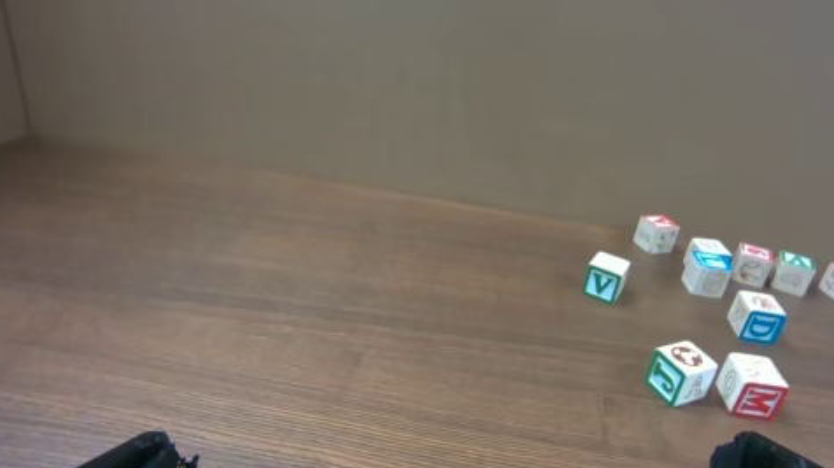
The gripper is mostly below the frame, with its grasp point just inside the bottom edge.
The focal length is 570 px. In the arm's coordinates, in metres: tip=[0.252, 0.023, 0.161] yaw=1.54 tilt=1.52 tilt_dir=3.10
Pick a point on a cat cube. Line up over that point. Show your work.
Cat cube: at (684, 367)
Spot straight below the gripper: below the picture
Error right in the picture ≈ 0.171 m
Error up in the picture ≈ 0.224 m
Picture right, in the arm's axes = (cos(yaw), sin(yaw)) = (cos(1.54), sin(1.54)) = (0.031, 1.000)
Picture up, in the arm's axes = (-sin(yaw), cos(yaw)) = (-1.000, 0.031)
Move = error right × picture right + error up × picture up = 0.171 × (0.031, 1.000) + 0.224 × (-1.000, 0.031) = (-0.219, 0.178) m
Target = tip + move = (0.252, 0.023) + (-0.219, 0.178) = (0.033, 0.201) m
Distance to move = √((-0.219)² + 0.178²) = 0.282 m
Already lined up (within 0.02 m)? 0.282 ≥ 0.02, so no
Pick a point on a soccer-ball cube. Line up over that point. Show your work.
Soccer-ball cube: at (757, 314)
Spot straight below the gripper: below the picture
Error right in the picture ≈ 0.265 m
Error up in the picture ≈ 0.308 m
Picture right, in the arm's axes = (cos(yaw), sin(yaw)) = (cos(1.54), sin(1.54)) = (0.031, 1.000)
Picture up, in the arm's axes = (-sin(yaw), cos(yaw)) = (-1.000, 0.031)
Move = error right × picture right + error up × picture up = 0.265 × (0.031, 1.000) + 0.308 × (-1.000, 0.031) = (-0.300, 0.275) m
Target = tip + move = (0.252, 0.023) + (-0.300, 0.275) = (-0.048, 0.298) m
Distance to move = √((-0.300)² + 0.275²) = 0.407 m
Already lined up (within 0.02 m)? 0.407 ≥ 0.02, so no
